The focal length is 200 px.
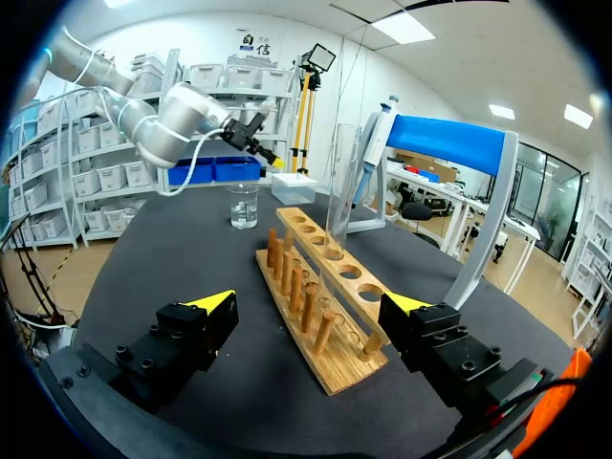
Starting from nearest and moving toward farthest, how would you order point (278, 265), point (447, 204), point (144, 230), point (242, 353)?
point (242, 353) < point (278, 265) < point (144, 230) < point (447, 204)

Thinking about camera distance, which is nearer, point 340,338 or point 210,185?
point 340,338

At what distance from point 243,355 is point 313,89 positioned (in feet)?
7.14

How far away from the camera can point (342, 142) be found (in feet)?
0.51

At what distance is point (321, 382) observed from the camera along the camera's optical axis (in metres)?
0.14

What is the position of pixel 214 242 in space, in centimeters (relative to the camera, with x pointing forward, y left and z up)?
(35.0, 18.0, -3.6)

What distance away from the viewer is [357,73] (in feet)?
7.47

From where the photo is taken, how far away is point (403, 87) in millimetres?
2686

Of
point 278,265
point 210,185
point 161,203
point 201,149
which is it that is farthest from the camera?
point 201,149

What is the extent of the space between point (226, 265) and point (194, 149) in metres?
2.14

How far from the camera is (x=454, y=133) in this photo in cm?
21.8

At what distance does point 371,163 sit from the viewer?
1.099ft

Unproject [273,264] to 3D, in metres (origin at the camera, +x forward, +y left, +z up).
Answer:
(0.274, 0.050, -0.057)

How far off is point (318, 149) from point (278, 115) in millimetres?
749

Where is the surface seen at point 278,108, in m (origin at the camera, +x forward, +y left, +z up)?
(1.931, 0.342, 1.252)

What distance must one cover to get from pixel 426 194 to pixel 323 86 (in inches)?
88.06

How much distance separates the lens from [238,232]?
0.40 meters

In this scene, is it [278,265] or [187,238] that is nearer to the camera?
[278,265]

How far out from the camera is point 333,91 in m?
2.25

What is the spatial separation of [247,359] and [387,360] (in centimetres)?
14.0

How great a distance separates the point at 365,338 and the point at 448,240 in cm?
178.2

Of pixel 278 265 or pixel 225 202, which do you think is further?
pixel 225 202

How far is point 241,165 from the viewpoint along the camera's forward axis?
5.328 ft
